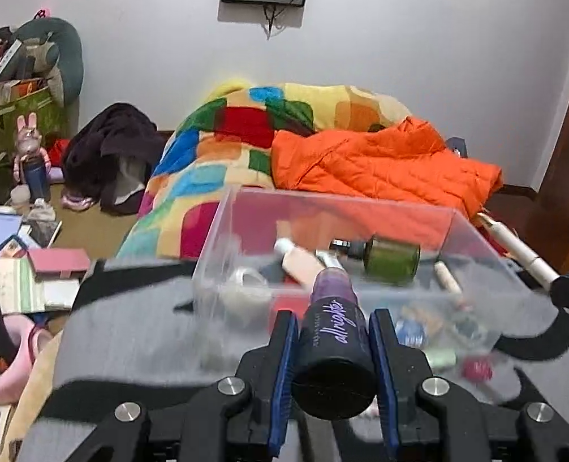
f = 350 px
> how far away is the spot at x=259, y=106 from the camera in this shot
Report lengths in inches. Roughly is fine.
About 36 inches
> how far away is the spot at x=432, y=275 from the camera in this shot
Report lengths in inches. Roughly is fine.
About 15 inches
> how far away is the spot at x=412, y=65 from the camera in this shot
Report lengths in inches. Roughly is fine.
About 66 inches
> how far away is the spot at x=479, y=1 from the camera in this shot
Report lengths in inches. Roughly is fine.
About 56 inches
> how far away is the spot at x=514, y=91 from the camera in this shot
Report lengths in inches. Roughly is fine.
About 69 inches
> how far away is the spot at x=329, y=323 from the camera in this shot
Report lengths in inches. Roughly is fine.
About 4 inches
